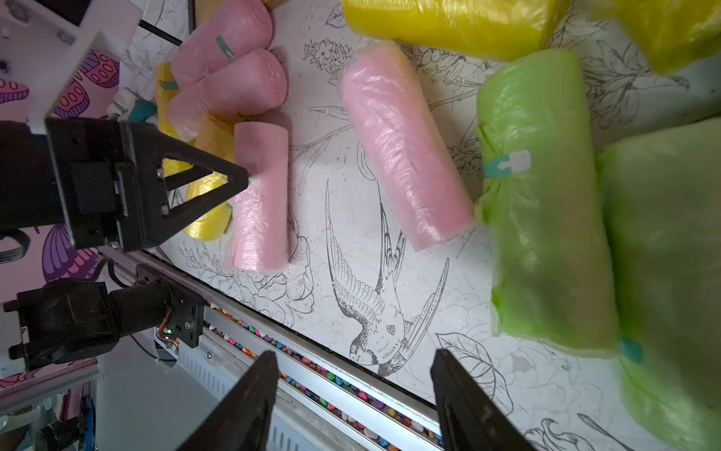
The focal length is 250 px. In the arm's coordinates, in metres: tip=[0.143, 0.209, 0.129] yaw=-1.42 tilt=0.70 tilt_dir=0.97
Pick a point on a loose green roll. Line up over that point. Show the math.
Loose green roll: at (546, 194)
Going straight down, the gripper lands at: (437, 289)
Error right in the picture ≈ 0.064 m
Error up in the picture ≈ 0.063 m
Picture right, in the arm's axes = (cos(yaw), sin(yaw)) = (cos(-1.42), sin(-1.42)) = (0.150, -0.989)
Picture up, in the arm's axes = (-sin(yaw), cos(yaw)) = (0.989, 0.150)
Move = error right · picture right + error up · picture up = 0.064 · (0.150, -0.989) + 0.063 · (0.989, 0.150) = (0.072, -0.054) m
New position = tip + move = (0.143, 0.209) + (0.072, -0.054) = (0.215, 0.155) m
Distance to move = √(0.072² + (-0.054)²) = 0.090 m
Lined up to begin with (within 0.02 m)? 0.090 ≥ 0.02, so no
